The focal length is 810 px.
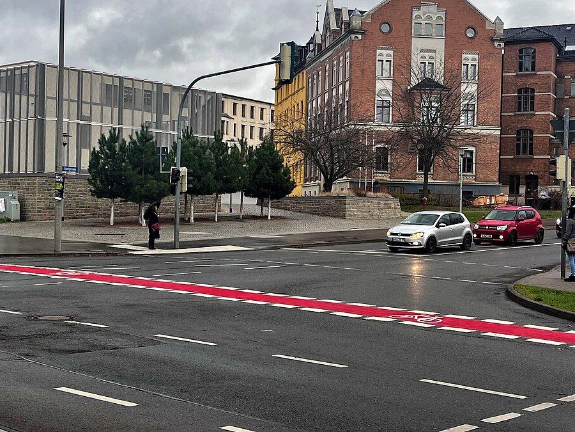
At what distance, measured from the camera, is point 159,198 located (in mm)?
42371

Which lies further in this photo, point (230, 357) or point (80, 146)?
point (80, 146)

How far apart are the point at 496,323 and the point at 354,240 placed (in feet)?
77.0

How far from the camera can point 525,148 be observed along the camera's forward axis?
263ft

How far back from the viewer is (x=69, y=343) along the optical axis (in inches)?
402

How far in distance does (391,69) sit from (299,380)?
6596cm

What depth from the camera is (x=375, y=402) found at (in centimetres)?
740

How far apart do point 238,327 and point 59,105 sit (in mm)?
21227

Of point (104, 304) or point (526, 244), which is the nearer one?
point (104, 304)

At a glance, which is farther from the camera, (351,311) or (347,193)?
(347,193)

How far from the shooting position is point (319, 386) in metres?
8.02

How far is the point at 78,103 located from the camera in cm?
4912

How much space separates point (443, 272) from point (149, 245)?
503 inches

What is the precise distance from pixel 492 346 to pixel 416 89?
2216 inches

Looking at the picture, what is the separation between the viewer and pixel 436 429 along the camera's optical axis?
655cm

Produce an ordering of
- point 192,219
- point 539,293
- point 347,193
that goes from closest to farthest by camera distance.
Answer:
1. point 539,293
2. point 192,219
3. point 347,193

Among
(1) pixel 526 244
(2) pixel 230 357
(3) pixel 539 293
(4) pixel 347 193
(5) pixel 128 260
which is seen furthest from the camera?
(4) pixel 347 193

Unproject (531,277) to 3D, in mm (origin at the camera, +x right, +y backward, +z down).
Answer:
(6241, -20815, 1567)

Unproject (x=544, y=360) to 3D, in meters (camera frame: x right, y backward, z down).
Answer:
(3.13, -9.96, 1.76)

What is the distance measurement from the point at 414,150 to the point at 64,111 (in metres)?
28.7

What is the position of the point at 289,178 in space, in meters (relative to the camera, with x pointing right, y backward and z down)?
(0.14, -50.22, -2.29)

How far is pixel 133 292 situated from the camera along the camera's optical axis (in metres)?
16.4

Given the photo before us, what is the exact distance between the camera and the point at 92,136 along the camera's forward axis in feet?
164
